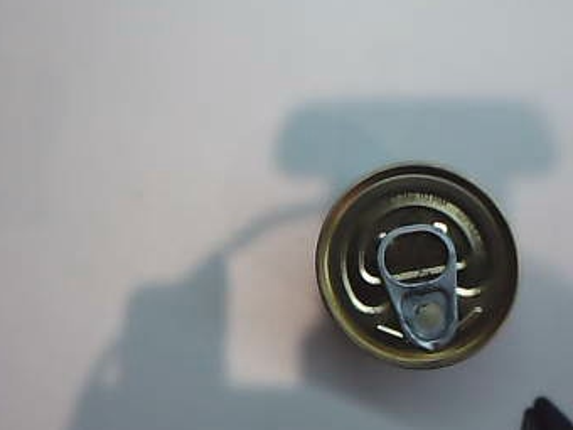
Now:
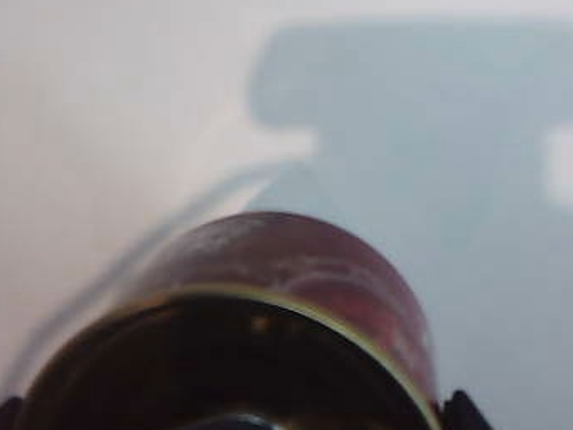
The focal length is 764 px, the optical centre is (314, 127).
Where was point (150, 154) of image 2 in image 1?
out of view
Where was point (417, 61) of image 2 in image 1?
out of view
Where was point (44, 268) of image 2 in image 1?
out of view
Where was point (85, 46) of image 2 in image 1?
out of view
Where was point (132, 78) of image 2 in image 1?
out of view
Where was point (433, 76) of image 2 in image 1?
out of view
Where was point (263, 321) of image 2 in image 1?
moved
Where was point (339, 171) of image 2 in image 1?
out of view
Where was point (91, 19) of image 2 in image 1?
out of view
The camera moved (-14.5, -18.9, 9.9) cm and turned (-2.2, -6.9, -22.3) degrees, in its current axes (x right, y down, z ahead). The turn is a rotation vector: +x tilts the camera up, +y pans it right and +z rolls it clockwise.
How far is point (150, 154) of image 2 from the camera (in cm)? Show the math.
Same point in image 1: out of view, so can't triangulate
Depth ≈ 19.4 cm
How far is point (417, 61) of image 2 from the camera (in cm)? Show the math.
Same point in image 1: out of view, so can't triangulate
Depth ≈ 19.1 cm
